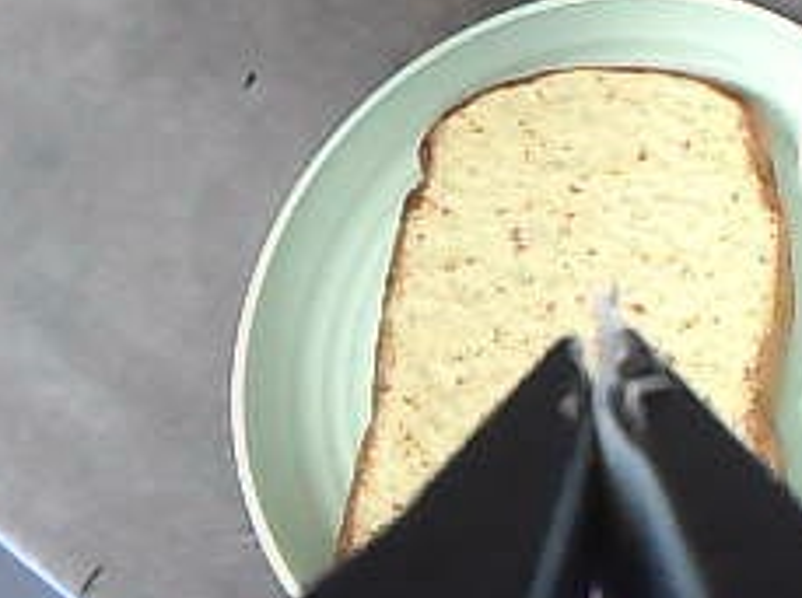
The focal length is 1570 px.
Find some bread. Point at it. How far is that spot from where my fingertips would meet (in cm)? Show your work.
Where the fingertips would meet: at (601, 376), depth ≈ 13.4 cm
Bread: at (579, 183), depth ≈ 43.0 cm
Forward = object depth - fingertip depth = 43.0 - 13.4 = 29.6 cm
Right of the fingertips ≈ -0.6 cm
Down from the fingertips ≈ 0.5 cm
Straight-line distance = sqrt(forward^2 + right^2 + down^2) = sqrt(29.6^2 + (-0.6)^2 + 0.5^2) = 29.6 cm
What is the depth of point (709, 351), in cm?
39.6
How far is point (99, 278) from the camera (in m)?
0.502
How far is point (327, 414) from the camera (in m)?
0.432
